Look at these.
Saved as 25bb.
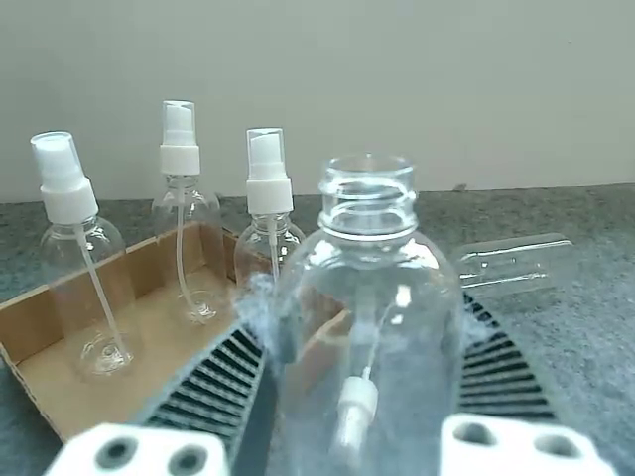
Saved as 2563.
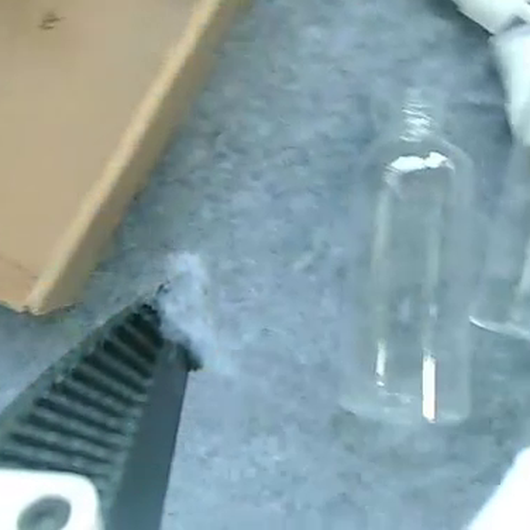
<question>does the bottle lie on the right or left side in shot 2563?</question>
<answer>Right.</answer>
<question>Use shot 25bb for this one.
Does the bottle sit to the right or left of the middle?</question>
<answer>Left.</answer>
